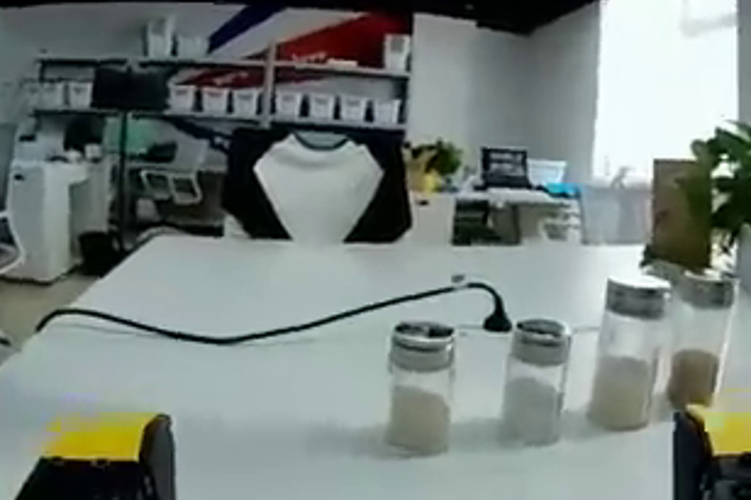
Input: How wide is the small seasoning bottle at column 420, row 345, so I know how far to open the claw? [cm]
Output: 4.1cm
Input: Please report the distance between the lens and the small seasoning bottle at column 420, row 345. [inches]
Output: 12.8in
